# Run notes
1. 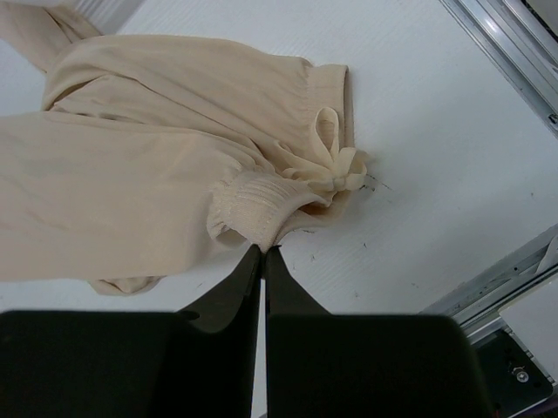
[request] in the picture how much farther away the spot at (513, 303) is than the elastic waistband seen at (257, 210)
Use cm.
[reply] 14.8
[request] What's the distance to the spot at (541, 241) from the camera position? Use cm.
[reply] 29.6
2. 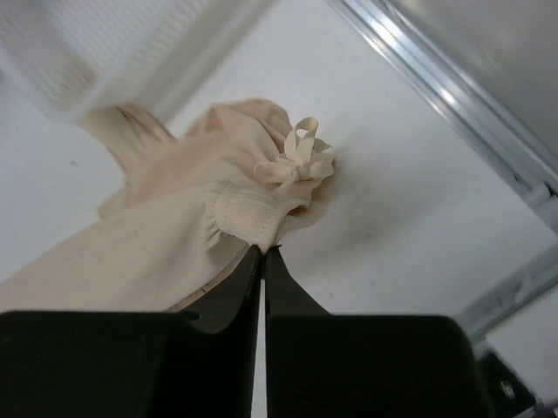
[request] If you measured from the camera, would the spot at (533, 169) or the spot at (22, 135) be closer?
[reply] spot at (533, 169)
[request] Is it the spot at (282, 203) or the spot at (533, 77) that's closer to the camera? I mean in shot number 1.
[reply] spot at (282, 203)
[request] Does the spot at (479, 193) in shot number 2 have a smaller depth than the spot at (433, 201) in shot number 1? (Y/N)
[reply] N.
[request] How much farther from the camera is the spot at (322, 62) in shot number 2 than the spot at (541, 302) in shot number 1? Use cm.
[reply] 9.9
